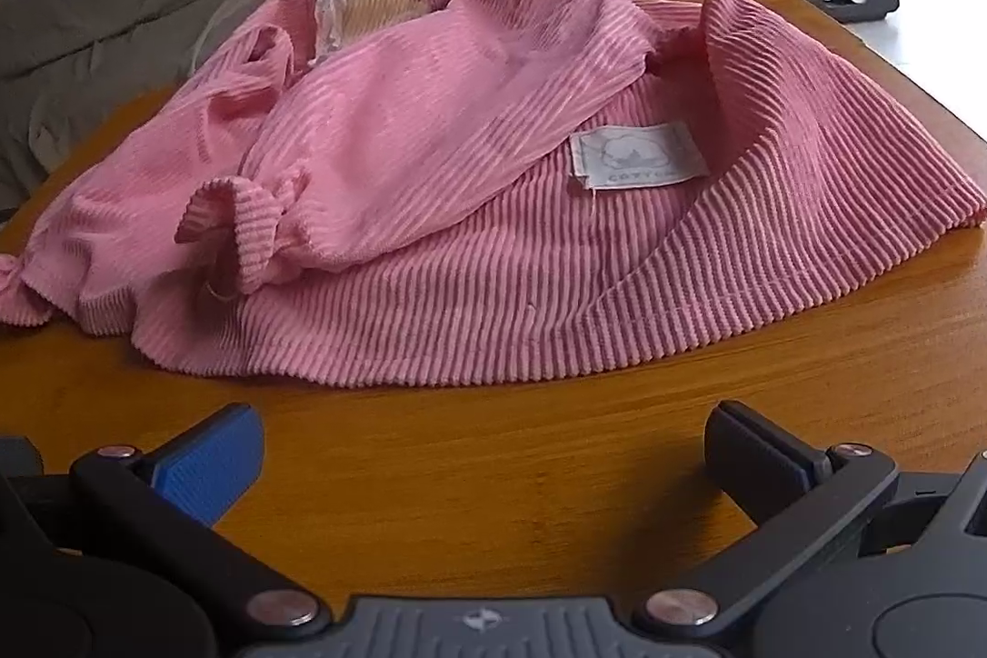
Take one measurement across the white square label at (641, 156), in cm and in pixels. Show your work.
Real span ≈ 5.1 cm
Opposite edges: (571, 160), (700, 154)
Span in pixels = √((700 − 571)² + (160 − 154)²) = 129 px
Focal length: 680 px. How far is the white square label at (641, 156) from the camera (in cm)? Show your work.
Depth = focal length × real span ÷ span in pixels = 680 × 5.1 ÷ 129 = 26.9 cm
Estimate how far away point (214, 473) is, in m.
0.11
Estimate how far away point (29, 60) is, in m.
1.84
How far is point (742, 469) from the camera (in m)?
0.12
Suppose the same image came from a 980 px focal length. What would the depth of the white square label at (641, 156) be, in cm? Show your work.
Depth = focal length × real span ÷ span in pixels = 980 × 5.1 ÷ 129 = 38.7 cm
